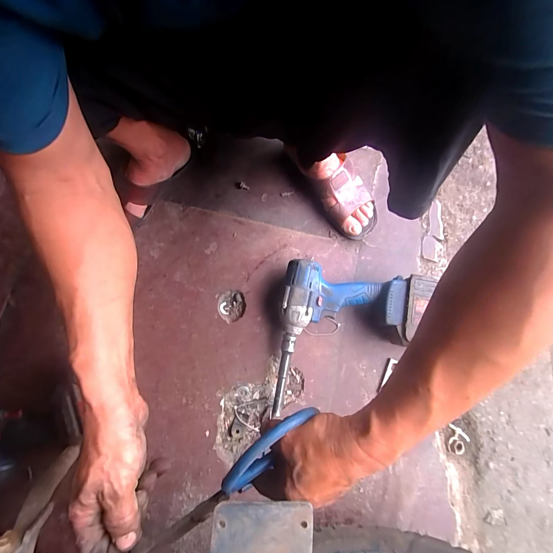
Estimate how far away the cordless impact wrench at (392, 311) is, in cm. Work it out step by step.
Edges: (284, 282), (437, 282)
Physical size across the line of sight: about 25.1 cm
Size in the image = 437 - 284 = 153 px
Focal length: about 300 px
Distance = focal length * physical size / size in the image = 300 * 25.1 / 153 = 49.2 cm
